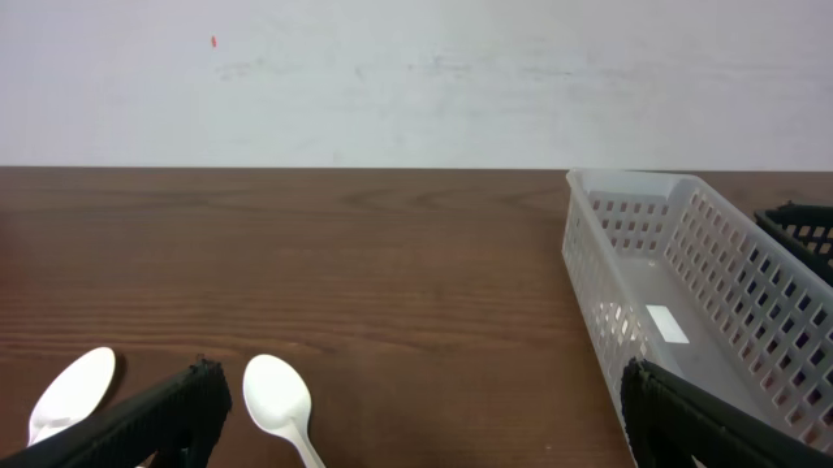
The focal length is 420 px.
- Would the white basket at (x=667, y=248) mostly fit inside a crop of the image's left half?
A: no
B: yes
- A
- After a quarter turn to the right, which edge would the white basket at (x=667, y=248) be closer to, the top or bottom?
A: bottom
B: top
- A
